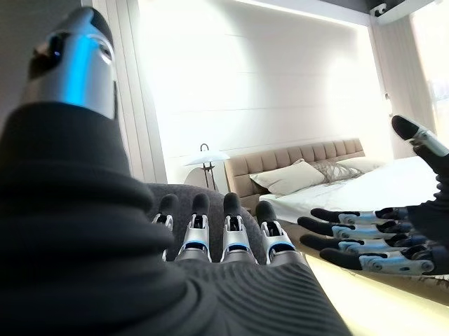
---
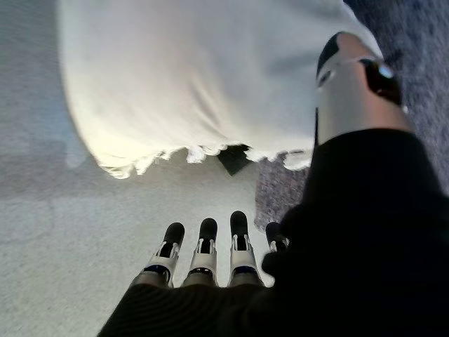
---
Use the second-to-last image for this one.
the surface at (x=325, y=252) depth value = 7.8 inches
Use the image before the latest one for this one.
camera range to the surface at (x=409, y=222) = 7.3 inches
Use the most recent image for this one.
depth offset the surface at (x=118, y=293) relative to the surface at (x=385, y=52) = 9.7 inches
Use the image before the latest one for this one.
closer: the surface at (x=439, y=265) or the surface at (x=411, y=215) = the surface at (x=439, y=265)
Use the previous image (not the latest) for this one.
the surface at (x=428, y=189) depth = 38.1 inches
